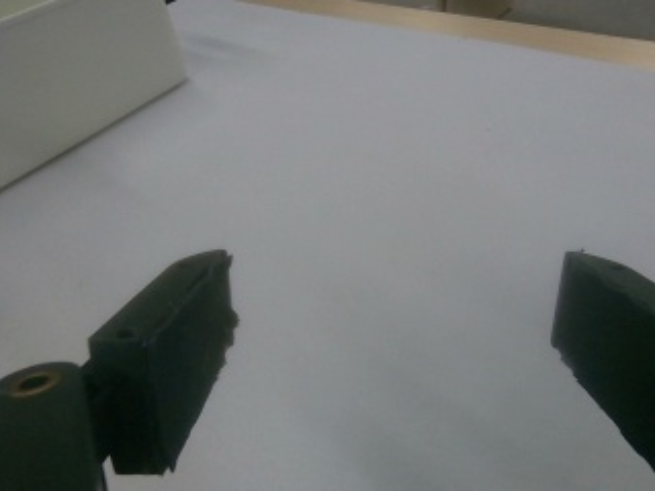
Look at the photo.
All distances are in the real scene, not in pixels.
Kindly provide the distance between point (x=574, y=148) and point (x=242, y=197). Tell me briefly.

distance from point (x=574, y=148) to point (x=242, y=197) is roughly 212 mm

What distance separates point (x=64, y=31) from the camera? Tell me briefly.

The distance from the camera to point (x=64, y=31) is 320 mm.

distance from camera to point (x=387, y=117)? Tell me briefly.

Point (x=387, y=117) has a depth from the camera of 326 mm.

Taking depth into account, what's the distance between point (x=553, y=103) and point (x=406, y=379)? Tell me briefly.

The straight-line distance between point (x=553, y=103) and point (x=406, y=379) is 236 mm.

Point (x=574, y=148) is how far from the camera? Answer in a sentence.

In this image, the depth of point (x=574, y=148) is roughly 271 mm.

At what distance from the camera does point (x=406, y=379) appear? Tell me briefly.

From the lens, point (x=406, y=379) is about 187 mm away.

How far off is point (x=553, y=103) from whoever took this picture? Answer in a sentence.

Relative to the camera, point (x=553, y=103) sits at a depth of 307 mm.

